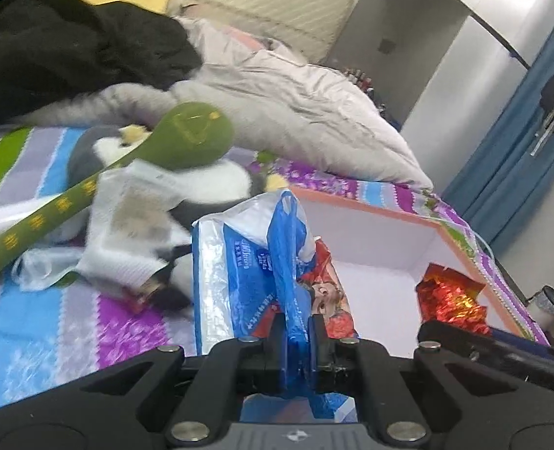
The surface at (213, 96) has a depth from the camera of 701 mm.
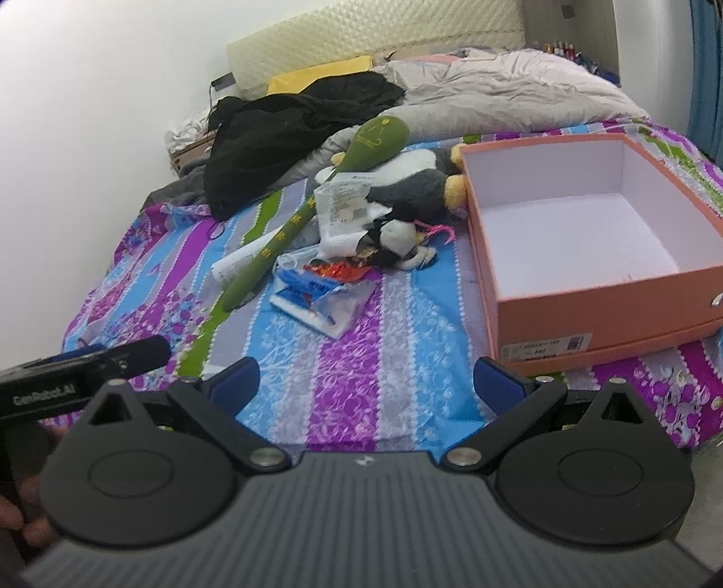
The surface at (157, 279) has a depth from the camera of 683 mm.
